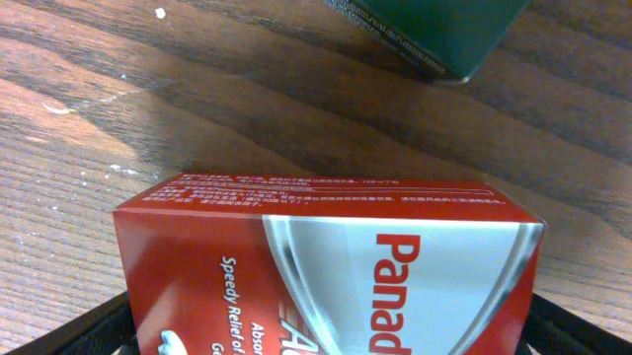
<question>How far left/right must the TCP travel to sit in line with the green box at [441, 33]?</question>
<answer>Roughly 2.3cm to the right for the green box at [441, 33].</answer>
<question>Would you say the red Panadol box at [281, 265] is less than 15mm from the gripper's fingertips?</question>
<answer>No</answer>
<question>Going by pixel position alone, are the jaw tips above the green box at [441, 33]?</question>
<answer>No.</answer>
